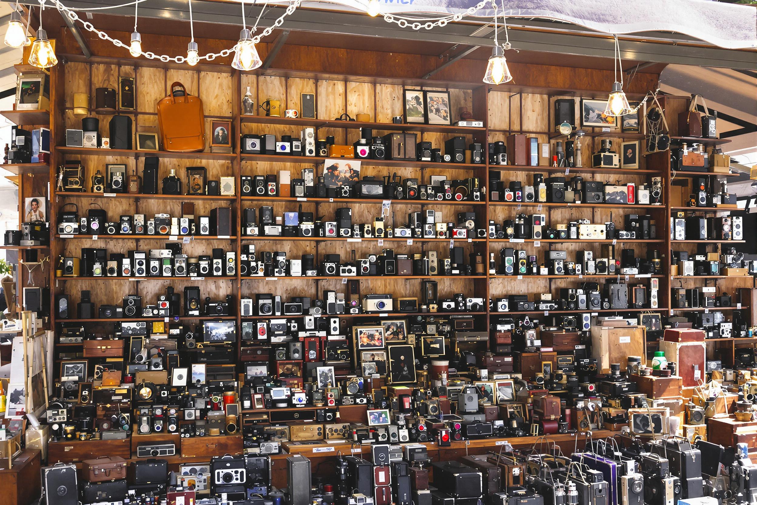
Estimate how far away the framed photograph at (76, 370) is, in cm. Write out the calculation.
Edges: (60, 371), (87, 371)
True size ≈ 22.5 cm
Apparent size = 87 − 60 = 27 px
Focal length ≈ 670 px
Distance = focal length × true size / apparent size = 670 × 22.5 / 27 = 558.3 cm
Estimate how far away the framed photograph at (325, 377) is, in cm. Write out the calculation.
Edges: (325, 366), (325, 388)
True size ≈ 19.9 cm
Apparent size = 388 − 366 = 22 px
Distance = focal length × true size / apparent size = 670 × 19.9 / 22 = 606.0 cm
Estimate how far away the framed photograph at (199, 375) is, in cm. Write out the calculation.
Edges: (198, 363), (198, 384)
True size ≈ 18.3 cm
Apparent size = 384 − 363 = 21 px
Distance = focal length × true size / apparent size = 670 × 18.3 / 21 = 583.9 cm
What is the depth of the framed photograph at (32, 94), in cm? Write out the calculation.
Edges: (32, 74), (32, 109)
True size ≈ 31.0 cm
Apparent size = 109 − 74 = 35 px
Distance = focal length × true size / apparent size = 670 × 31.0 / 35 = 593.4 cm
